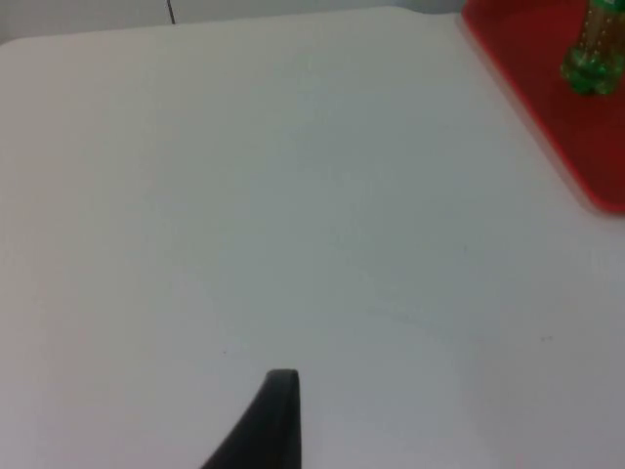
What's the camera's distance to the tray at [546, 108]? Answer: 0.596 m
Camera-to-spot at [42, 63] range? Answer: 0.662 m
